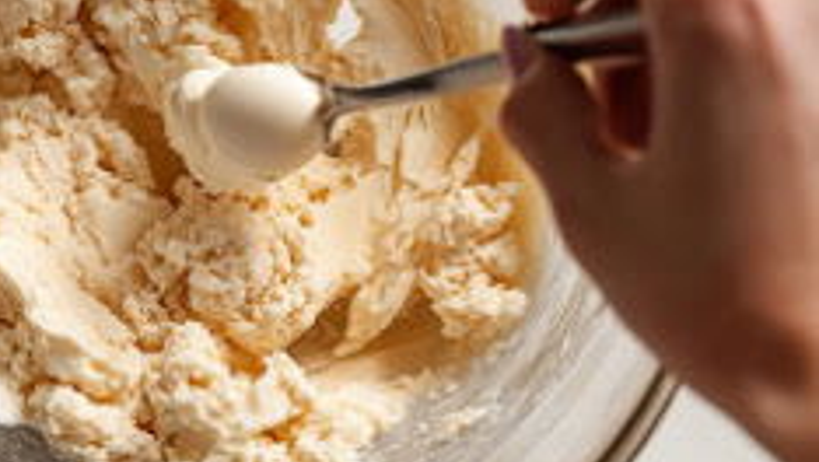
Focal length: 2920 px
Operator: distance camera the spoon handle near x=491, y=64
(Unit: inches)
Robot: It's about 25.8 in away.
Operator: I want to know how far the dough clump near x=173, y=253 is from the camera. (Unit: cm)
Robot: Close to 73.1 cm.
